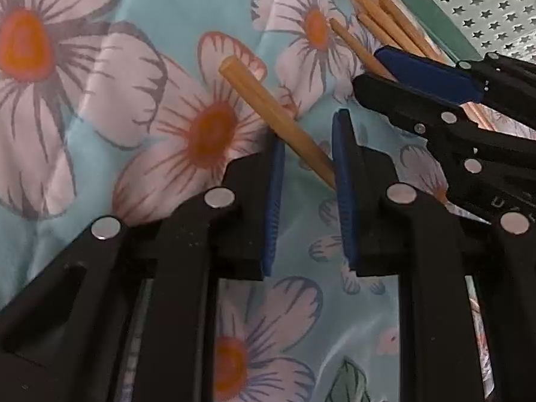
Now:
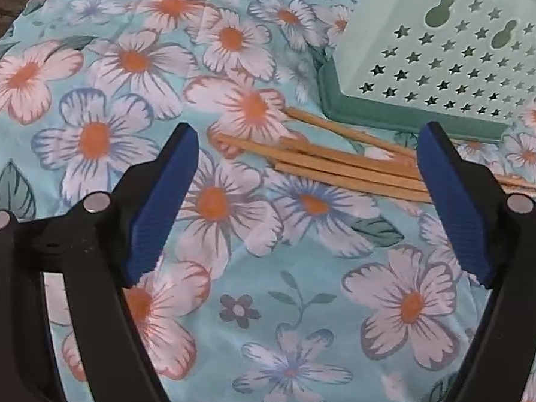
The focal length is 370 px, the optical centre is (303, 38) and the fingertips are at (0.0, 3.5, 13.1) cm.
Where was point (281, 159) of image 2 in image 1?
[368, 11]
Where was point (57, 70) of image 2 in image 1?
out of view
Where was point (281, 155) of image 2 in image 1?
[371, 6]
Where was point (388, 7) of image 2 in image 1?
out of view
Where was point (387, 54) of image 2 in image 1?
out of view
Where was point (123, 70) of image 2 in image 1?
out of view
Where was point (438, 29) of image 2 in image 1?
out of view
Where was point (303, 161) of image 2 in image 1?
[385, 22]
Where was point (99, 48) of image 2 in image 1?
out of view
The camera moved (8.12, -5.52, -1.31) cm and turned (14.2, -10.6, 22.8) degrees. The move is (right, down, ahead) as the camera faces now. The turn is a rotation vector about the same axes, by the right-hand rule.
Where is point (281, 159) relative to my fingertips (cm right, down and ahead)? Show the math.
Match in image 1: (368, 11)
Lens distortion: small
Corrected for the turn = (368, 11) rotated by (-14.2, 10.6, -22.8) degrees = (443, 63)
Shift in x = 443 - 281 = 162 px
Pixels from centre = 443 - 303 = 140 px
Depth = (focal length × move right - pixels from centre × move ahead) / shift = (370 × 8.12 - 140 × (-1.31)) / 162 = (3004.4 - (-183.4)) / 162 = 3187.8 / 162 = 19.7 cm
Right of the camera ≈ -1.2 cm
Down from the camera ≈ 6.7 cm
Offset = (right, down, depth) - fingertips = (-1.2, 6.7, 19.7) - (0.0, 3.5, 13.1) = (-1.2, 3.2, 6.6) cm
Would closing now pinch that exact spot? no
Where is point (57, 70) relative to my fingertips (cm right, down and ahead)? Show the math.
Match in image 1: out of view, so can't triangulate
Depth ≈ 17.1 cm
Right of the camera ≈ -13.6 cm
Down from the camera ≈ 1.8 cm
Offset = (right, down, depth) - fingertips = (-13.6, 1.8, 17.1) - (0.0, 3.5, 13.1) = (-13.6, -1.7, 4.0) cm
Would closing now pinch that exact spot? no
